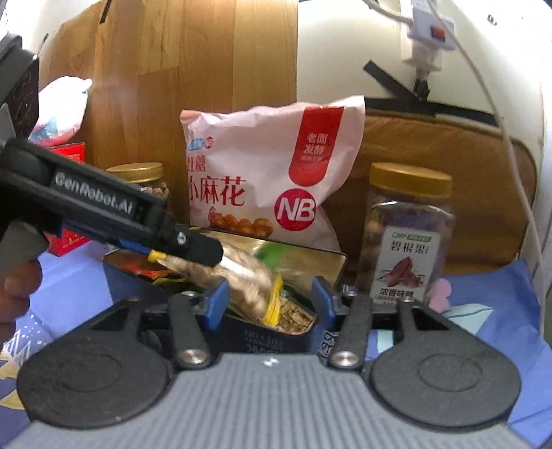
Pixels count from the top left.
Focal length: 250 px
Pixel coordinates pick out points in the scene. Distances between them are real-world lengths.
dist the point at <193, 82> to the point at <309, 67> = 16.8 cm
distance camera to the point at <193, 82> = 32.8 cm
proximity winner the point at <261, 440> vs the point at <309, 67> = The point at <261, 440>
